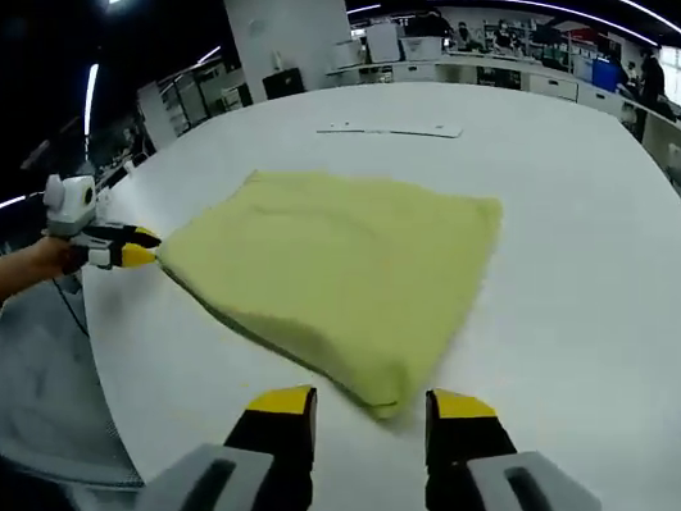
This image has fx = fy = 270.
<question>At what distance from the camera does the point at (314, 122) appear, in millimeters?</question>
<answer>613 mm</answer>
<question>At what distance from the camera does the point at (418, 135) appear, in millimeters?</question>
<answer>409 mm</answer>
<question>At what distance from the camera does the point at (516, 201) appear, in millimeters?</question>
<answer>232 mm</answer>
<question>At what distance from the camera does the point at (369, 87) appear, in millimeters?</question>
<answer>879 mm</answer>
<question>At what distance from the camera does the point at (198, 64) appear, in millimeters?</question>
<answer>4200 mm</answer>
<question>At what distance from the camera does the point at (160, 288) appear, in millimeters?</question>
<answer>268 mm</answer>
<question>Distance of the point at (530, 304) from the lens, in millimeters?</question>
<answer>151 mm</answer>
